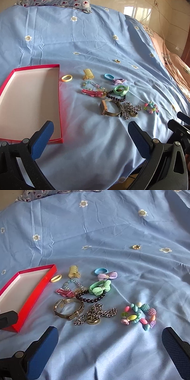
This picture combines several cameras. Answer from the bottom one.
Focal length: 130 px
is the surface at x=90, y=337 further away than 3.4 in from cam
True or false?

True.

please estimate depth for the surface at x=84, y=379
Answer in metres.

Around 0.137 m.

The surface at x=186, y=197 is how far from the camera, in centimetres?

Around 42.5 cm.

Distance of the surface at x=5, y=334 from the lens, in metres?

Around 0.246 m.

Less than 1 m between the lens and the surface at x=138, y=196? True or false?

True.

